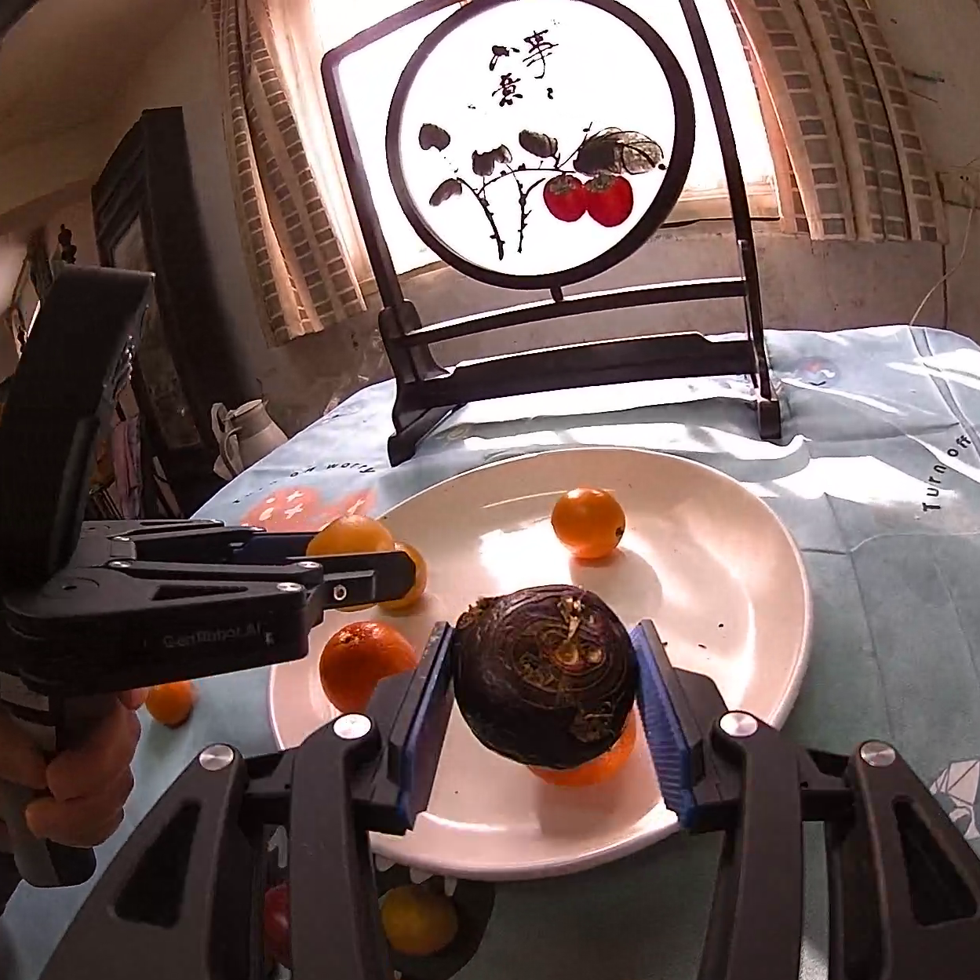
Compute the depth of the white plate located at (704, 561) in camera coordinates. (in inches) 9.3 inches
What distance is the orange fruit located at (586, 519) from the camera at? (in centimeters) 24.9 centimeters
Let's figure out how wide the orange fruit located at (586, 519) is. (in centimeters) 3.9 centimeters
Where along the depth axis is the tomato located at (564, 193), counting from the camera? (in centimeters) 33.7 centimeters
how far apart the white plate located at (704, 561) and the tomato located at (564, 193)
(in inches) 12.3 inches
